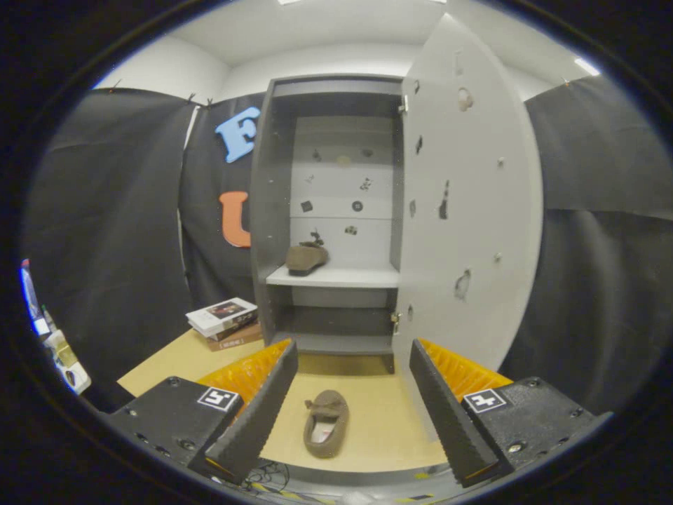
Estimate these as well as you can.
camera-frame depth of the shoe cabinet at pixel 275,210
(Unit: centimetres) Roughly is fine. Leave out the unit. 63
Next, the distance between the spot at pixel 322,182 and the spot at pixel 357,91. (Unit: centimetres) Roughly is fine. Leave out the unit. 39
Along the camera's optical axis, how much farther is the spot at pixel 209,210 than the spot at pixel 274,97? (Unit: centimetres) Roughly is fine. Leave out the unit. 54
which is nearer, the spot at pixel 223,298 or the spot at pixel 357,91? spot at pixel 357,91
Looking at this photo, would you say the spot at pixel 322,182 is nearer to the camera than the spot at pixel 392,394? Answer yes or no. no
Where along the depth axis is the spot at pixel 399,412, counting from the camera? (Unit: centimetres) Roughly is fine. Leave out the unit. 41
